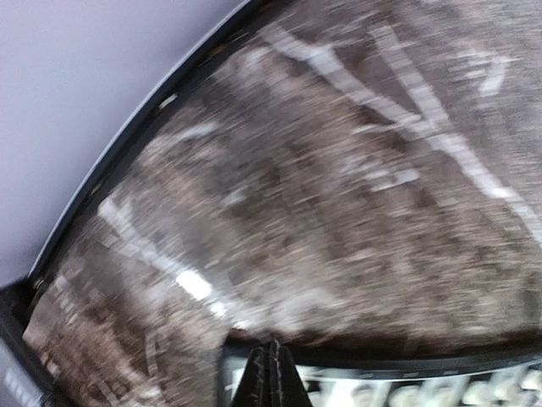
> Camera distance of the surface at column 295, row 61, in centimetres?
16.3 cm
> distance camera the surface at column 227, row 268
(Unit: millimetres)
176 mm
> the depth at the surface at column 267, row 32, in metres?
0.164 m
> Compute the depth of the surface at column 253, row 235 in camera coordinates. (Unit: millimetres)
173 mm
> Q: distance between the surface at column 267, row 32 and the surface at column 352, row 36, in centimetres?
5.5 cm
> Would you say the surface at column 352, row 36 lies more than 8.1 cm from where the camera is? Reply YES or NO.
YES
